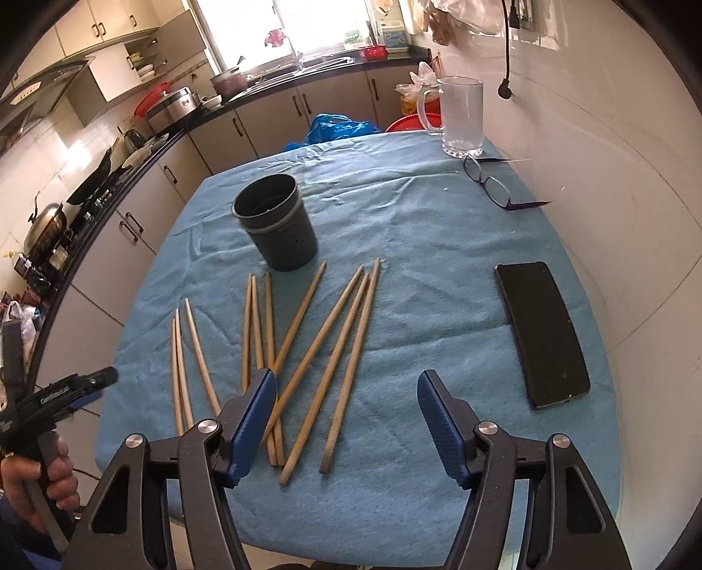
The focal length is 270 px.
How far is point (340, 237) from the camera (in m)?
0.35
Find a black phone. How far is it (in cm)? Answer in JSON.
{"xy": [552, 359], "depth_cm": 19.8}
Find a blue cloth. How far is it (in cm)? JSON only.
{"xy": [388, 197], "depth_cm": 37.7}
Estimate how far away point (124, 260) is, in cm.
84.1
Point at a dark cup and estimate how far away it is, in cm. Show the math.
Location: (293, 234)
Edges: (249, 235), (306, 212)
Apparent size = sqrt((306 - 249)^2 + (235 - 212)^2) = 61 px
True size: about 6.9 cm
Distance = focal length * true size / apparent size = 270 * 6.9 / 61 = 30.5 cm
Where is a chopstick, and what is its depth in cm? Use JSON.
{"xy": [354, 359], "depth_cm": 25.2}
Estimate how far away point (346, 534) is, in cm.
16.5
